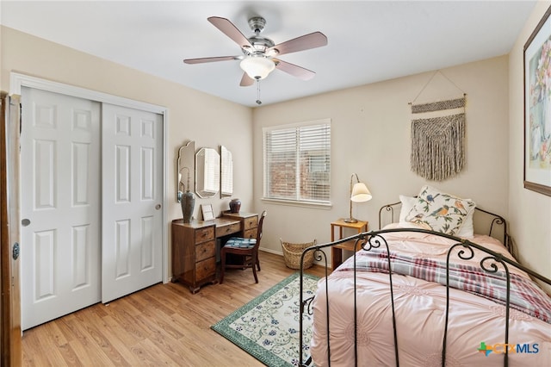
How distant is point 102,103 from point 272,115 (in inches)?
96.4

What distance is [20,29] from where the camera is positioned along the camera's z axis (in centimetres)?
202

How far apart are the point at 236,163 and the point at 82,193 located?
7.12 ft

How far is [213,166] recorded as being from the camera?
3.63m

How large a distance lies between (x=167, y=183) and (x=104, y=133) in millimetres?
871

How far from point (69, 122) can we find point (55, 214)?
2.91 feet

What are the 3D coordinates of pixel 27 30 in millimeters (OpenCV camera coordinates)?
(-2100, -1292, 2031)

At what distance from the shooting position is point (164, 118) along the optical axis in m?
3.03

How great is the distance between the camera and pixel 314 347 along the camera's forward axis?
1.36 m

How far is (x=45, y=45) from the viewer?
2.17m

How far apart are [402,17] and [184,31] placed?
1.76m

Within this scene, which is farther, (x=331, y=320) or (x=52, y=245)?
(x=52, y=245)

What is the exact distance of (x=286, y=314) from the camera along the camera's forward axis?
7.80 feet

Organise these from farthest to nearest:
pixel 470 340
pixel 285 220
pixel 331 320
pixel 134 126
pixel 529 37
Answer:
pixel 285 220
pixel 134 126
pixel 529 37
pixel 331 320
pixel 470 340

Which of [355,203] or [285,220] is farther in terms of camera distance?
[285,220]

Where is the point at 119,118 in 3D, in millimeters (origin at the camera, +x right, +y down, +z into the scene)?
(-1740, -724, 2676)

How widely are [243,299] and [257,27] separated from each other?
264 cm

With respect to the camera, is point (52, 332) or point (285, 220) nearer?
point (52, 332)

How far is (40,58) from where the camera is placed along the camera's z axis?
2.14 meters

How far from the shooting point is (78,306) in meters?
2.43

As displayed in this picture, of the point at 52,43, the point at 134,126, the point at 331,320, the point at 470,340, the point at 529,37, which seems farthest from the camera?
the point at 134,126

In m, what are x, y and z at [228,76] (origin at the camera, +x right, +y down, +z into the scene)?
(-0.58, -1.31, 2.95)

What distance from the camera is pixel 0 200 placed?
115 cm
